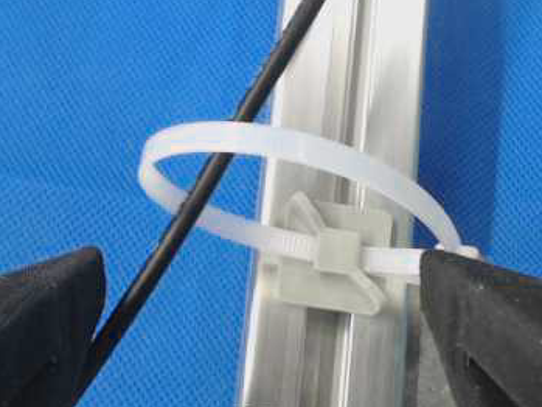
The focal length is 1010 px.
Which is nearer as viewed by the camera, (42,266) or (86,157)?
(42,266)

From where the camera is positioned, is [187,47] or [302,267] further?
[187,47]

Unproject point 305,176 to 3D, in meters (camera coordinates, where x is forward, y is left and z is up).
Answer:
(0.194, -0.007, 0.005)

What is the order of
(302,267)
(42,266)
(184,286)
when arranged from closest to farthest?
(42,266) → (302,267) → (184,286)

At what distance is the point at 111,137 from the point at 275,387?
0.240 feet

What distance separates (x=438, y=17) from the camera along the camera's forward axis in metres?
0.235

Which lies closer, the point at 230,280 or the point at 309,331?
the point at 309,331

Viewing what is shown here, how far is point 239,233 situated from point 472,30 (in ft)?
0.293

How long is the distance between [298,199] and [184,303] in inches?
1.58

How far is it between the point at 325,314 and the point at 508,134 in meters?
0.070

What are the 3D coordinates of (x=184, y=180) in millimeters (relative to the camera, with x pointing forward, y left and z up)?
(220, 19, 5)

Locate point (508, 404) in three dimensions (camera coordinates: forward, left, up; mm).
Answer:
(129, -31, -26)

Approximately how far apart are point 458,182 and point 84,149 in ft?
0.271

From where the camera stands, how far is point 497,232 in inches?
8.65

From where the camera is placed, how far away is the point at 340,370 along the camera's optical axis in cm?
18.3

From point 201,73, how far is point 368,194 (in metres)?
0.057

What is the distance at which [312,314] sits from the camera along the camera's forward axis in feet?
0.604

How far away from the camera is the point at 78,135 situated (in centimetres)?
22.2

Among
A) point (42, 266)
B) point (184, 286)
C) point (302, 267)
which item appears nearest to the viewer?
point (42, 266)

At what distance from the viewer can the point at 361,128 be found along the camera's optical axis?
0.200 metres

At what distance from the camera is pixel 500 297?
123 millimetres

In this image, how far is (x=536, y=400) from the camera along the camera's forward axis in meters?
0.110

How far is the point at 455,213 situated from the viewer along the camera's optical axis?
0.220 m
